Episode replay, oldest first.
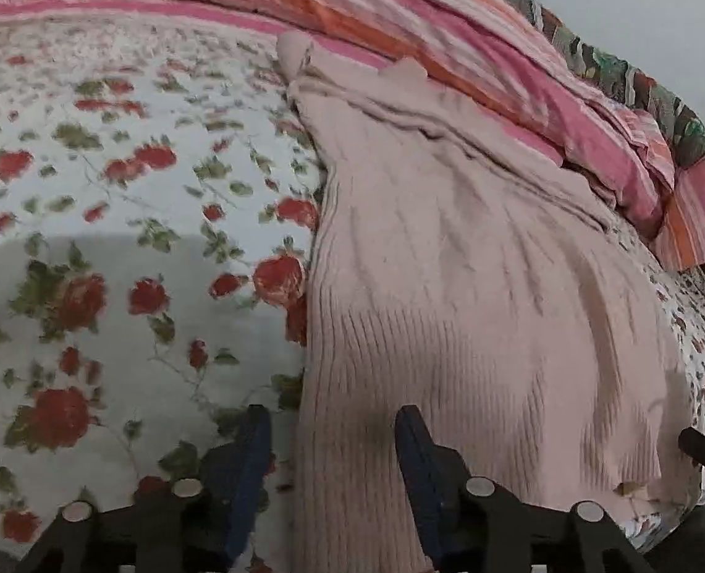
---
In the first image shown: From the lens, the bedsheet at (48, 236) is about 0.100 meters away.
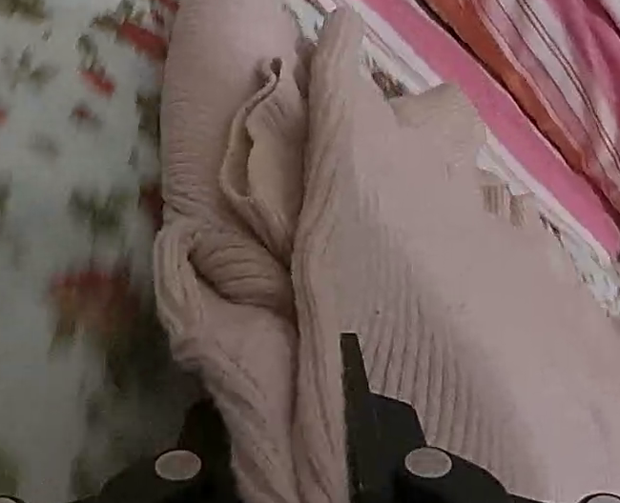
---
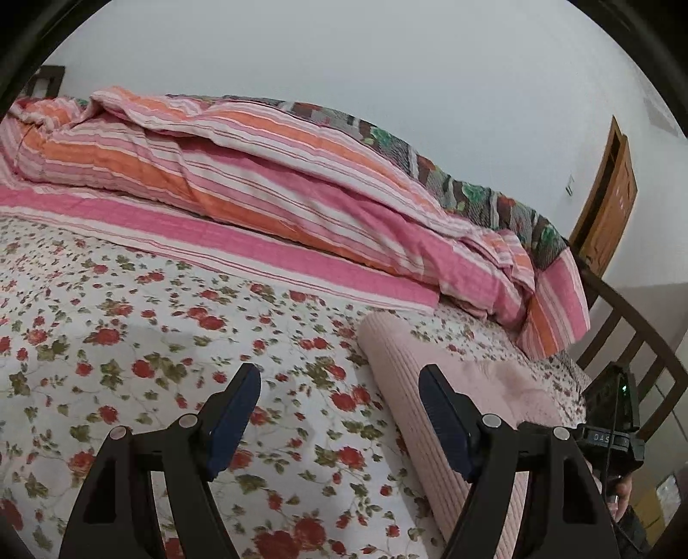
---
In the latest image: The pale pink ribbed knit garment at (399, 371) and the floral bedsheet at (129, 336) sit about 0.236 meters from each other.
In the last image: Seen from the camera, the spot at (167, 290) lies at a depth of 0.234 meters.
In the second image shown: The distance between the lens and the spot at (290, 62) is 0.177 meters.
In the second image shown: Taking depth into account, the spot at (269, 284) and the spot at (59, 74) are 0.089 meters apart.
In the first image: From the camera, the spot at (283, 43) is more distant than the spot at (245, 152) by 0.138 meters.
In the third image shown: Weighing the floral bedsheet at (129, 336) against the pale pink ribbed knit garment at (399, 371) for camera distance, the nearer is the floral bedsheet.
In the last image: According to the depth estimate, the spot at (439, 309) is 0.520 meters from the camera.
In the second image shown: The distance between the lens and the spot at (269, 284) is 0.121 meters.
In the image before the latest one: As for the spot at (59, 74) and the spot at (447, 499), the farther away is the spot at (59, 74).
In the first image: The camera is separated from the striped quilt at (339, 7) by 0.410 meters.
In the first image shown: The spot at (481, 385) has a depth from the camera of 0.142 meters.
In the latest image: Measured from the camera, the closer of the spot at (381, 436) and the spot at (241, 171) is the spot at (381, 436).
